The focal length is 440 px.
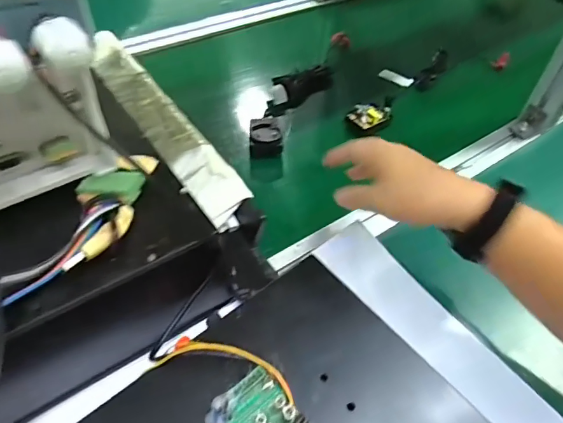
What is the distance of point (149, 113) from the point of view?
1.630 ft

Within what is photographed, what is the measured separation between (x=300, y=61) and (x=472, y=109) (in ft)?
1.15

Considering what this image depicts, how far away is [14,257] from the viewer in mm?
343

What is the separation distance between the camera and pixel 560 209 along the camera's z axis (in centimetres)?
60.1

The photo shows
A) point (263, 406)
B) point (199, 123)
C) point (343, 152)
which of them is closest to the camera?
point (263, 406)

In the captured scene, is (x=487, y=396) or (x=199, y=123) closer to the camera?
(x=487, y=396)

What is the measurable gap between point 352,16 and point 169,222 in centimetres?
77.1

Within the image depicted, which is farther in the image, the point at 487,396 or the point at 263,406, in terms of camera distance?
the point at 487,396

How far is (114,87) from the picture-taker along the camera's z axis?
52.1cm

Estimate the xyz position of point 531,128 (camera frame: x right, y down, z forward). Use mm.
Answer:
(346, -115, 581)

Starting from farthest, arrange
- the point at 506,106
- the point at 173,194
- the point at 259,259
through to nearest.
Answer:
the point at 506,106 > the point at 259,259 > the point at 173,194

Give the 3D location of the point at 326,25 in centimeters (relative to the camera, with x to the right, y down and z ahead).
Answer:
(9.5, -38.5, 90.3)

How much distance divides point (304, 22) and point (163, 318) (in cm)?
71.0

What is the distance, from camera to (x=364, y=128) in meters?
0.56

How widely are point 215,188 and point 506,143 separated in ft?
1.34

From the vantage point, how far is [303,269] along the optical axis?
0.36 m

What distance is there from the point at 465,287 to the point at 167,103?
1.250 feet

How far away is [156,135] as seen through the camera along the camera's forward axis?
1.627ft

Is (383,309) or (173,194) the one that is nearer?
(173,194)

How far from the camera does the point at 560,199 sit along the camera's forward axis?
0.60 m

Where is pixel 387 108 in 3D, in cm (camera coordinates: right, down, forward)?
(14.1, -13.7, 57.5)

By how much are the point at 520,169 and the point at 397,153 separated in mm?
406

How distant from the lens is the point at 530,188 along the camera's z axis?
0.64 m
